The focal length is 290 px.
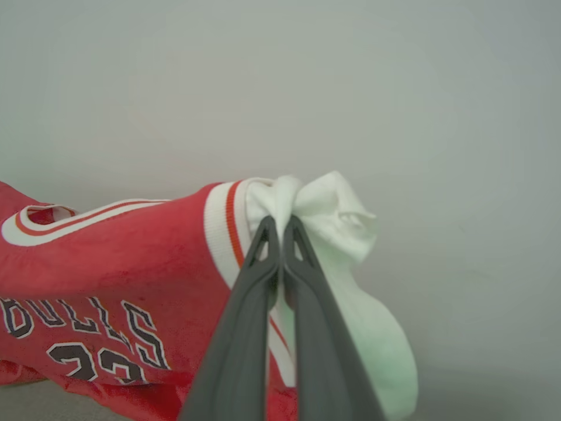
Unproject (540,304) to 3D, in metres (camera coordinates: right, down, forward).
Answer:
(0.297, 0.107, 0.317)

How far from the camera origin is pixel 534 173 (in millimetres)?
243

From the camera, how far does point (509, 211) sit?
26.5cm

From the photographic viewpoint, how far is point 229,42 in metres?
0.23

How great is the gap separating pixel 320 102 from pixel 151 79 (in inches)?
5.98

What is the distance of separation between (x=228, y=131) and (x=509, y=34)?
230mm

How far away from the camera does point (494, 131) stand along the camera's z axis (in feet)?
0.76

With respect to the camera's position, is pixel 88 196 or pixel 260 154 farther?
pixel 88 196

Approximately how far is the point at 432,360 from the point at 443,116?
1.122 feet

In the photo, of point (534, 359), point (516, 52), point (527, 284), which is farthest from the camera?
point (534, 359)

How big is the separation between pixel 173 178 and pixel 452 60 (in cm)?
27.1

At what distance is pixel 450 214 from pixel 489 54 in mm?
139

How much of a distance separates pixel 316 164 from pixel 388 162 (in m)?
0.07

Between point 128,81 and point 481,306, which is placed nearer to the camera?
point 128,81

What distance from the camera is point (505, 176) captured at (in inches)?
9.78

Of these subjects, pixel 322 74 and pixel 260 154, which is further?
pixel 260 154

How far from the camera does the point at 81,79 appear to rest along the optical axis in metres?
0.26

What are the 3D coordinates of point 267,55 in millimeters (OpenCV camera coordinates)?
(-11, -125, 227)

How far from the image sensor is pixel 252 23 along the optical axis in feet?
0.71

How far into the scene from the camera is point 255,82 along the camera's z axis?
0.24 m

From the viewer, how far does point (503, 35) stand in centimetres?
19.7

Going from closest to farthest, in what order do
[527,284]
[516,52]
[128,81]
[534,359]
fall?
1. [516,52]
2. [128,81]
3. [527,284]
4. [534,359]

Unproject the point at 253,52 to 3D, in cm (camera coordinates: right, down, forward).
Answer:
(-2.2, -12.8, 22.7)
